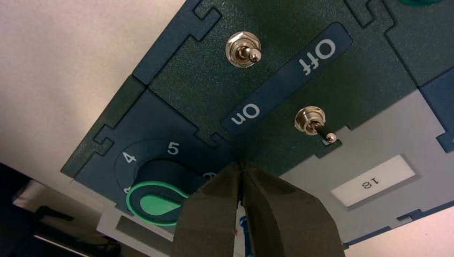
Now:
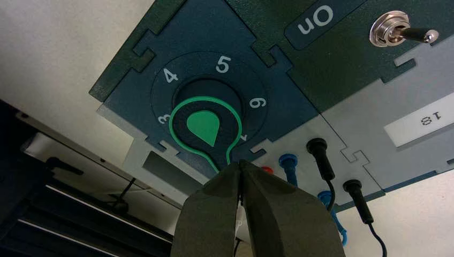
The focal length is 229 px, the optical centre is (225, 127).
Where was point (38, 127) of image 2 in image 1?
[32, 174]
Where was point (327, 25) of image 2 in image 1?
[256, 118]
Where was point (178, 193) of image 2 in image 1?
[152, 250]
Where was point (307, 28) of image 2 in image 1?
[240, 120]
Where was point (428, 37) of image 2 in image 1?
[330, 137]
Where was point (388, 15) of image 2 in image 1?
[307, 110]
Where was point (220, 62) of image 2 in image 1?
[170, 147]
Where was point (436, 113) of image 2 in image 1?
[373, 179]
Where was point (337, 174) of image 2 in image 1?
hidden
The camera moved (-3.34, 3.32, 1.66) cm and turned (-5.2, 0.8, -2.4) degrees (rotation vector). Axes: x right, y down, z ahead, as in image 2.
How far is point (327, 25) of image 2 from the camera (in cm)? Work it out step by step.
In image 1: (256, 118)
Lens distortion: small
Corrected for the turn = (256, 118) rotated by (5.2, -0.8, 2.4) degrees = (254, 98)
Disparity in x = 254 - 327 = -73 px
Pixels from centre = 254 - 225 = 29 px
Depth = (focal length * move right - pixels from centre * move ahead) / disparity = (229 * (-3.34) - 29 * 1.66) / (-73) = (-764.86 - 48.14) / (-73) = -813 / (-73) = 11.1 cm
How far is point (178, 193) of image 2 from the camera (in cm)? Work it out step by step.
In image 1: (152, 250)
Lens distortion: small
Corrected for the turn = (152, 250) rotated by (5.2, -0.8, 2.4) degrees = (147, 222)
Disparity in x = 147 - 178 = -31 px
Pixels from centre = 147 - 225 = -78 px
Depth = (focal length * move right - pixels from centre * move ahead) / disparity = (229 * (-3.34) - (-78) * 1.66) / (-31) = (-764.86 - (-129.48)) / (-31) = -635.38 / (-31) = 20.5 cm
